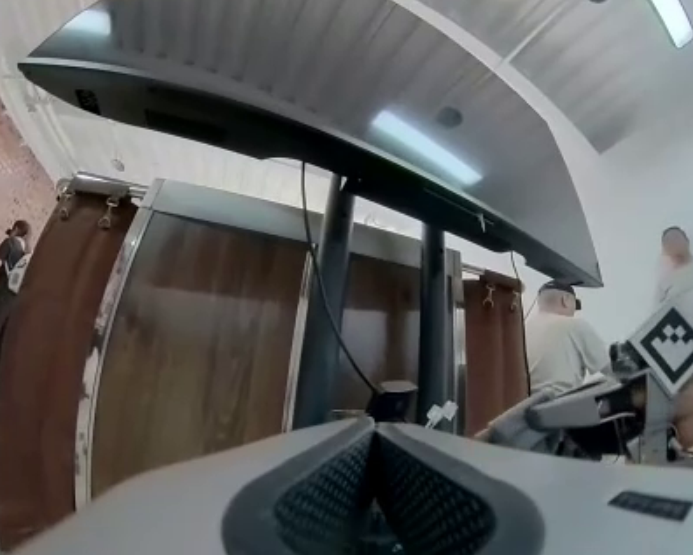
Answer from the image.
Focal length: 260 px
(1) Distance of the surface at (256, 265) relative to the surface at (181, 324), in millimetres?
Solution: 182
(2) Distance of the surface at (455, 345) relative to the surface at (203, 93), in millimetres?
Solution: 642
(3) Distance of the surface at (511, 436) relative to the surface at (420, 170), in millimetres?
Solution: 342
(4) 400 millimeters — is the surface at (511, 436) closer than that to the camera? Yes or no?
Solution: Yes
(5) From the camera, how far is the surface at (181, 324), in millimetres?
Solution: 448
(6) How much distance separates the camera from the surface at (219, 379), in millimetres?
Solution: 437
